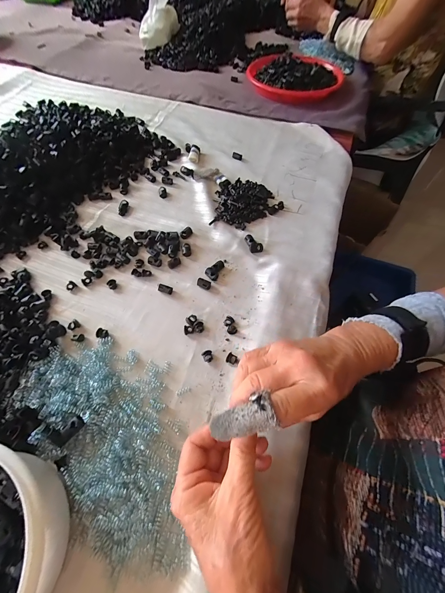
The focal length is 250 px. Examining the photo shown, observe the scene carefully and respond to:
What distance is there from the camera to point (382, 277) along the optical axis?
2.198 feet

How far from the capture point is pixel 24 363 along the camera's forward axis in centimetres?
28.0

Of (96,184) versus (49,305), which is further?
(96,184)

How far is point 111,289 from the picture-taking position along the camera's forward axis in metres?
0.354

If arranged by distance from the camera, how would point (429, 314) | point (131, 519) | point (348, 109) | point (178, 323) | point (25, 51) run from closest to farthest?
point (131, 519), point (429, 314), point (178, 323), point (348, 109), point (25, 51)

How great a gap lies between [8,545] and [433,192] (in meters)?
1.598

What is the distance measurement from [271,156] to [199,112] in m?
0.227

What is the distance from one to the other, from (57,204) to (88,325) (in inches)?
9.14

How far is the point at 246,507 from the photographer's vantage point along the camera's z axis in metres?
0.176

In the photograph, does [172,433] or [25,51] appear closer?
[172,433]

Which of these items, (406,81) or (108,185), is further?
(406,81)

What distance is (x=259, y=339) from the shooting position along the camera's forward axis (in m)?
0.318

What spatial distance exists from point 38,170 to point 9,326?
26.5 centimetres

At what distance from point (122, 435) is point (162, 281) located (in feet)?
0.652

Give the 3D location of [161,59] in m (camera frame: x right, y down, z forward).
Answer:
(-0.173, -0.675, 0.711)

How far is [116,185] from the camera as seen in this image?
457mm

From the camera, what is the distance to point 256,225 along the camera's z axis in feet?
1.355

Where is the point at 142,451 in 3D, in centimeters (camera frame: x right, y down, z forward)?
(-8.1, 15.7, 25.4)

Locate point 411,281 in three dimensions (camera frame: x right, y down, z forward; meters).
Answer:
(0.483, -0.039, 0.641)

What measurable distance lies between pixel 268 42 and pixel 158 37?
1.033 feet

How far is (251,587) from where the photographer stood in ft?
0.512

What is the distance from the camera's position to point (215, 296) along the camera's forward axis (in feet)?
1.165

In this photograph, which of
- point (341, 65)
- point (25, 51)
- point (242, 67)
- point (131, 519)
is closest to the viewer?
point (131, 519)
